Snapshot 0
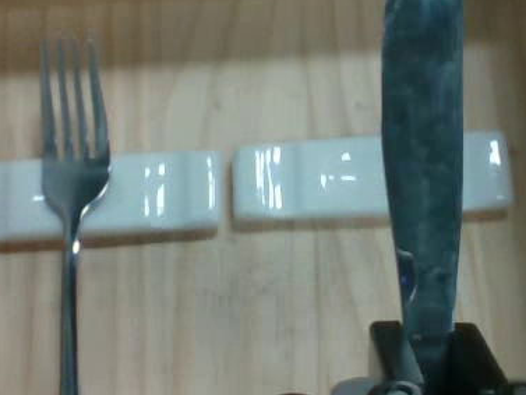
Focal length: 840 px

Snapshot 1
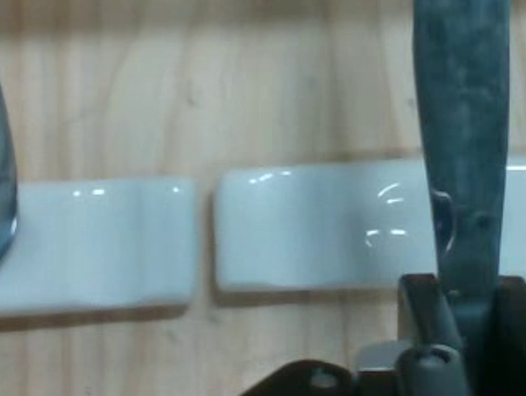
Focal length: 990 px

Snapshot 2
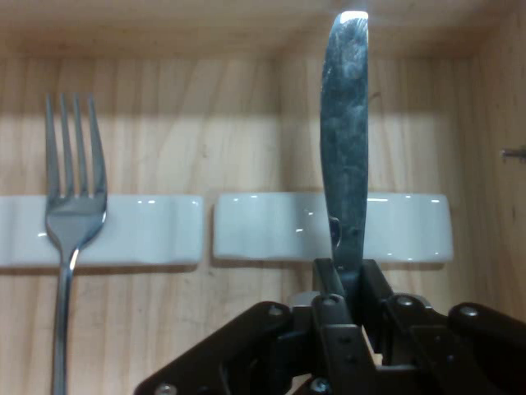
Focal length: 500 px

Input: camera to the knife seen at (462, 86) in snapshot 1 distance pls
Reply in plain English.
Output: The depth is 17.0 centimeters.
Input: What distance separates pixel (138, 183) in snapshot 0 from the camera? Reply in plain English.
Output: It's about 34.9 centimeters away.
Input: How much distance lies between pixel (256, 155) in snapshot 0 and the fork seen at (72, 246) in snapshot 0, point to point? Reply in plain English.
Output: It comes to 8.4 centimeters.
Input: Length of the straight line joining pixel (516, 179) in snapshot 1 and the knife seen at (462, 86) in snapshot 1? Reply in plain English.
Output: The distance is about 9.5 centimeters.
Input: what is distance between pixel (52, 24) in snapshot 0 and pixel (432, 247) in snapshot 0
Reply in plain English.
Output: Somewhere around 26.5 centimeters.
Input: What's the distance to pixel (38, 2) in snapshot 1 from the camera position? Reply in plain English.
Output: 28.4 centimeters or so.
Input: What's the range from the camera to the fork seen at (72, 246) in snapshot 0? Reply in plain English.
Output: I'd say 34.5 centimeters.
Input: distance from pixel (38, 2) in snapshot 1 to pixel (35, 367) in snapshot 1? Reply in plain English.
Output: Close to 10.1 centimeters.
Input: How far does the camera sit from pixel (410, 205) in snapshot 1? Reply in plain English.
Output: Close to 25.8 centimeters.
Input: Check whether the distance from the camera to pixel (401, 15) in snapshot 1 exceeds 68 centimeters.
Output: nope
